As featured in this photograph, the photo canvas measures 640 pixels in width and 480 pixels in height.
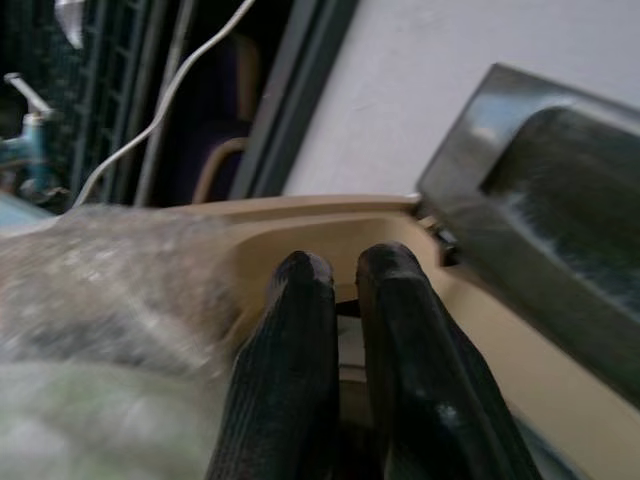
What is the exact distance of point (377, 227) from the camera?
1.244 feet

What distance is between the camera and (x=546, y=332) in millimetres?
335

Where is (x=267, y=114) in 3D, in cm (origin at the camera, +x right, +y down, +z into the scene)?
(-9.5, -21.3, 71.8)

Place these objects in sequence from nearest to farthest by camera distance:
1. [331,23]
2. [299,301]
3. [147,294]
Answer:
[299,301] < [147,294] < [331,23]

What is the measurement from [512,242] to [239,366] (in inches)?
13.54

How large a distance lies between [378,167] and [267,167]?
0.227 m

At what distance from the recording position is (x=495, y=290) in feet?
1.213

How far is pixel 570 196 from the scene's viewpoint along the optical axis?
334mm

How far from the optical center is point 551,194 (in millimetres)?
342

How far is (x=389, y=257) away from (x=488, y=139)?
12.98 inches

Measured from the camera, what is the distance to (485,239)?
37.1 centimetres

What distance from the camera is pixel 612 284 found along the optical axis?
1.021 ft

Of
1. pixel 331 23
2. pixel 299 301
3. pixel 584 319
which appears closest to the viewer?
pixel 299 301

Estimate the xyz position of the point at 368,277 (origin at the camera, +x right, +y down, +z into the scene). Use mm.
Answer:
(9, 8, 80)

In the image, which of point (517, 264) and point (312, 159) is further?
point (312, 159)

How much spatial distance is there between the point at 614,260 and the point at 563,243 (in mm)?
37

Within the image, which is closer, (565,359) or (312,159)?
(565,359)

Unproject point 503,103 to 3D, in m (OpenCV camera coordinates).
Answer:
(0.163, -0.117, 0.361)

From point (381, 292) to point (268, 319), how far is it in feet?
0.067

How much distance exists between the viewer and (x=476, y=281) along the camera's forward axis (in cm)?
38.9

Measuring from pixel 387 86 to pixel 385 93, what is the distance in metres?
0.011

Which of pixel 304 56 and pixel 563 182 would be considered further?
pixel 304 56

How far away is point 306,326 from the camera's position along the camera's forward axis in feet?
0.217
